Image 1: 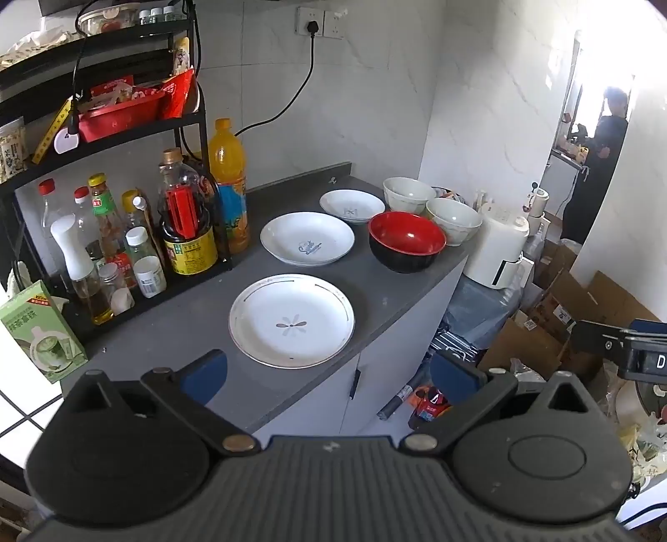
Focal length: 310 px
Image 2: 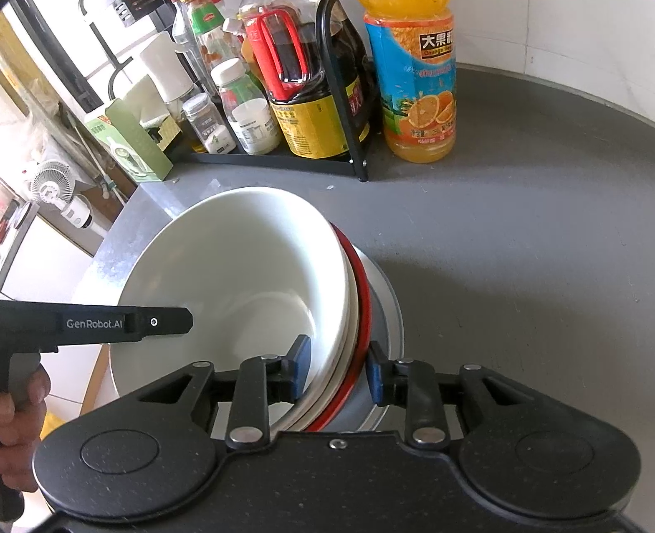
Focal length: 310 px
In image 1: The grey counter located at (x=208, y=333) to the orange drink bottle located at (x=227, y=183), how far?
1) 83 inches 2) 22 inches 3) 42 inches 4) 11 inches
4
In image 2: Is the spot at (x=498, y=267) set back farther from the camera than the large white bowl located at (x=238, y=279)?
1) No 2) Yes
2
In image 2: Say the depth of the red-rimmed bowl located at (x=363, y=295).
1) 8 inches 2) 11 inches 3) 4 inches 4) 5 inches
4
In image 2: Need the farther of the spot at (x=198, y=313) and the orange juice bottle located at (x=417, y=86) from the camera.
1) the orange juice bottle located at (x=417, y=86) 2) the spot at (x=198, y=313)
1
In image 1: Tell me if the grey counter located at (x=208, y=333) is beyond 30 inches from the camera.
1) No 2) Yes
1
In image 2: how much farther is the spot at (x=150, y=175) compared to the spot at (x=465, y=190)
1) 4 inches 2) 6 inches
2
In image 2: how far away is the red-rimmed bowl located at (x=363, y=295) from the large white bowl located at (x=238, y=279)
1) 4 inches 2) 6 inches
1
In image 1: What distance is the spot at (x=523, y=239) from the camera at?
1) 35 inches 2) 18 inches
1
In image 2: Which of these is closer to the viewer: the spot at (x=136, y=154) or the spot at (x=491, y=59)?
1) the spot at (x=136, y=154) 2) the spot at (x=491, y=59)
2
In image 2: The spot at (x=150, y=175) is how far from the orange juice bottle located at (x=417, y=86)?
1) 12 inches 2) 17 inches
2
